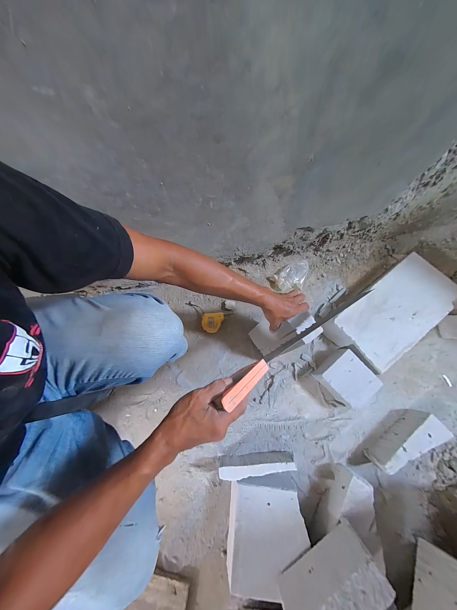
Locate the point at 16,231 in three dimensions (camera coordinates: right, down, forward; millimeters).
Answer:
(-185, -64, 174)

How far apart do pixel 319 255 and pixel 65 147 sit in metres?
0.73

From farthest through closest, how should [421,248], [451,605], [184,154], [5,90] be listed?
[421,248] → [451,605] → [184,154] → [5,90]

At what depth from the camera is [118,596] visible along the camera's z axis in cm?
25.3

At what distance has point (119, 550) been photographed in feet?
0.88

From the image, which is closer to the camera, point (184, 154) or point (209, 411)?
point (209, 411)

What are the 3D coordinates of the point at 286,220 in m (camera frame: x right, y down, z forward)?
(0.148, -0.216, 0.506)

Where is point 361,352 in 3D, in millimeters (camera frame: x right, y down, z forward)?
(395, 140, 590)

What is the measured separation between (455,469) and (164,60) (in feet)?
3.45

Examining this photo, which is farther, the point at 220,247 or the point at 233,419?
the point at 220,247

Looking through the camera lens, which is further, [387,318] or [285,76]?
[387,318]

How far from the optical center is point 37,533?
0.714 ft

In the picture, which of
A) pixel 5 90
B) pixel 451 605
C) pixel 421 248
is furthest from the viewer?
pixel 421 248

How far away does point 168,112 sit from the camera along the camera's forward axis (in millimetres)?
267

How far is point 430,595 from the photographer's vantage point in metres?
0.41

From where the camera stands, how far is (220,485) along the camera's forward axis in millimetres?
559

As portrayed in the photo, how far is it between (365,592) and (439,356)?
24.61 inches

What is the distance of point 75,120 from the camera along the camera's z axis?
256 millimetres

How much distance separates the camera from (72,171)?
30.4 cm

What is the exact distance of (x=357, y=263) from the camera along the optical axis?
29.13 inches

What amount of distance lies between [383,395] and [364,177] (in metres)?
0.61

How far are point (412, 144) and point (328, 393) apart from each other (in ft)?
2.06

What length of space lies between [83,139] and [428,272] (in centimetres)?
88.9
